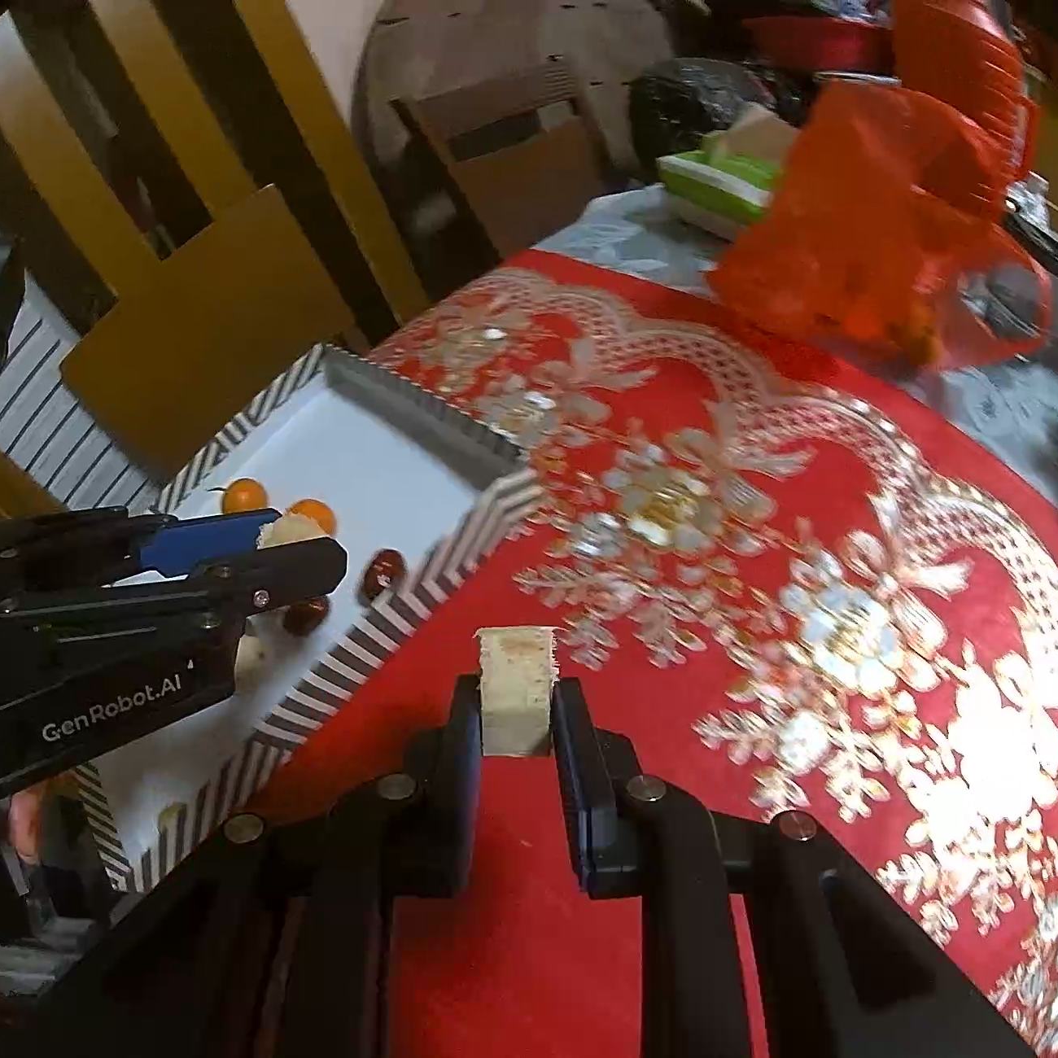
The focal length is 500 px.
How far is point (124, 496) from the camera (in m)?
0.61
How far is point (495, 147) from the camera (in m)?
0.61
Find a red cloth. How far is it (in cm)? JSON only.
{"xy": [723, 587], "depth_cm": 20.5}
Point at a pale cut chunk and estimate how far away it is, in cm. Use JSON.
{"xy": [514, 692], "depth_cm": 10.3}
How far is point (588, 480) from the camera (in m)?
0.25
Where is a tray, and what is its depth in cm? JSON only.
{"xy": [389, 479], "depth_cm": 28.5}
